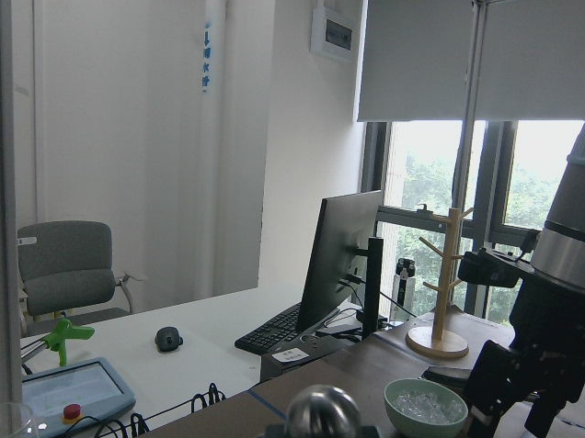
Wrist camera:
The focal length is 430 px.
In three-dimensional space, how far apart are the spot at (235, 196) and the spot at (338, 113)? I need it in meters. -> ~0.87 m
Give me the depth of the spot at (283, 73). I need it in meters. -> Roughly 2.31 m from the viewpoint.
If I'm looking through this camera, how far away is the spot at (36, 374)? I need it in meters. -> Close to 0.94 m.
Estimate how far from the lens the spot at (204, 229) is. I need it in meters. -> I'd say 2.49 m.
